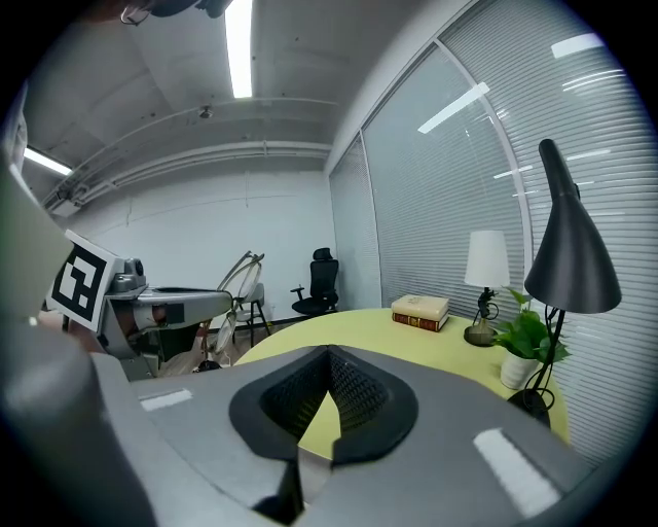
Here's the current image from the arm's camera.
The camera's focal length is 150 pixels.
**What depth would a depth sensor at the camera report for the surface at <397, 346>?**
0.49 m

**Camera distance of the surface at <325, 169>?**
2.50 m

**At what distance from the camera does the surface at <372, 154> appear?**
1.25 m

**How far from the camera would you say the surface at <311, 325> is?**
0.74 m

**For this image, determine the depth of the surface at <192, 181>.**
1.98 m

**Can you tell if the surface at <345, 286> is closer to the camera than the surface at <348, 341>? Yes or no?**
No

